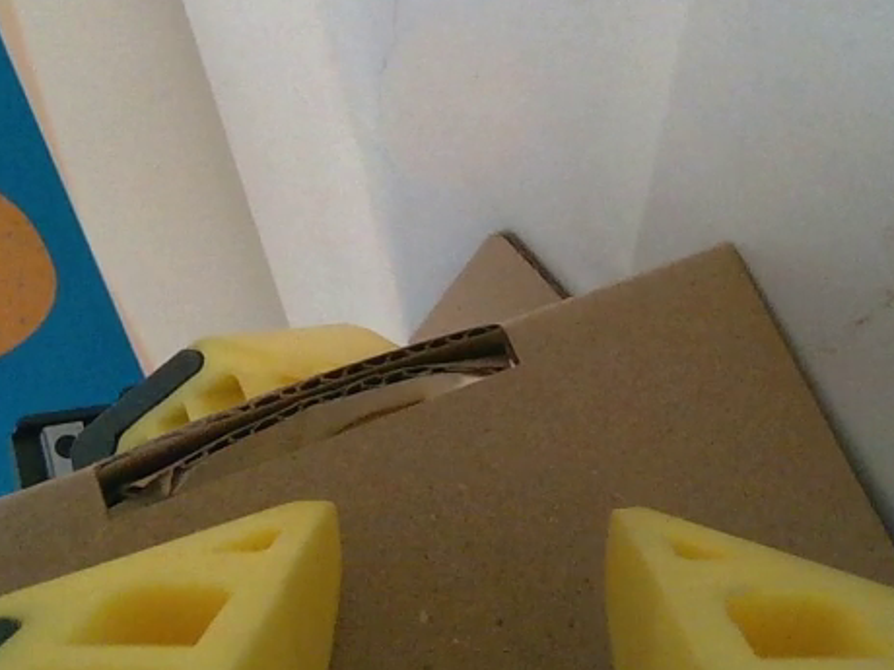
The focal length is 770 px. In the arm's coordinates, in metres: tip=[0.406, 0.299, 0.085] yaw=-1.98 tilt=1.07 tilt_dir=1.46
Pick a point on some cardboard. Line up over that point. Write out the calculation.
Cardboard: at (652, 391)
Spot straight below the gripper: (856, 336)
Gap right in the image ≈ -0.013 m
Gap up in the image ≈ -0.009 m
Image right, in the arm's axes = (cos(yaw), sin(yaw)) = (cos(-1.98), sin(-1.98)) = (-0.398, -0.917)
Image up, in the arm's axes = (-sin(yaw), cos(yaw)) = (0.917, -0.398)
Move = gap right · image right + gap up · image up = -0.013 · (-0.398, -0.917) + (-0.009) · (0.917, -0.398) = (-0.003, 0.016) m
Goal = tip + move = (0.406, 0.299) + (-0.003, 0.016) = (0.403, 0.315) m
Length of the move = √((-0.003)² + 0.016²) = 0.016 m
Lined up before moving (within 0.02 m)? 0.016 < 0.02, so yes
